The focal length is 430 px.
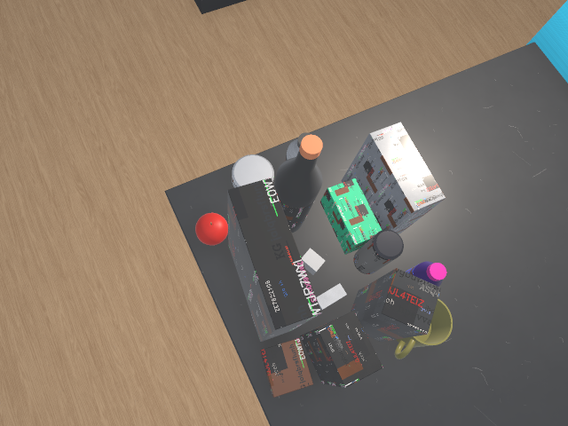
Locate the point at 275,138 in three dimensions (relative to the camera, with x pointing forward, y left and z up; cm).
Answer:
(189.7, 3.7, 32.4)

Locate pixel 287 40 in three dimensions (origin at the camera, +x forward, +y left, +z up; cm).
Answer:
(208.3, -1.9, 82.9)

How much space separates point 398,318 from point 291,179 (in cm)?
25.6

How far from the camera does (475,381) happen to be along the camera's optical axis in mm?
812

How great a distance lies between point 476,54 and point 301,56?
886mm

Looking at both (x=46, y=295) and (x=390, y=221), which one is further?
(x=46, y=295)

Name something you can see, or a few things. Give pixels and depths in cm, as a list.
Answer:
- box (286,367): 75.5 cm
- bottle (300,182): 66.2 cm
- can (251,170): 86.3 cm

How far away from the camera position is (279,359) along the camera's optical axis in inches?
29.82

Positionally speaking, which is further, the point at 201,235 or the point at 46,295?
the point at 46,295

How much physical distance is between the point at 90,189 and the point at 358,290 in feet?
4.28

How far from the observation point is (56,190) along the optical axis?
170.6cm

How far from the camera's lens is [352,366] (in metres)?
0.63

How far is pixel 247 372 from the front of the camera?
0.77 meters

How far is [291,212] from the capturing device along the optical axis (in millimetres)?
747

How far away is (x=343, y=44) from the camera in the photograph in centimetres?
211.2

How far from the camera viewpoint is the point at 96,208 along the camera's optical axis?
66.99 inches

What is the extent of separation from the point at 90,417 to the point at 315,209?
115.7 cm
